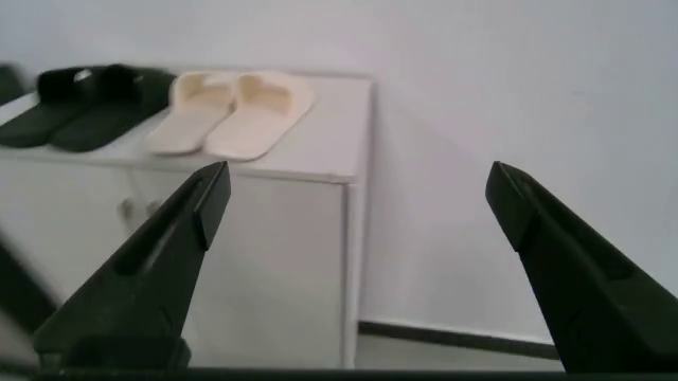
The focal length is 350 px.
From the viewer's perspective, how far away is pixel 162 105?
52.3 cm

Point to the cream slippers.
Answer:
[229,106]

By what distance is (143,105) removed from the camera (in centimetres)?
50.0
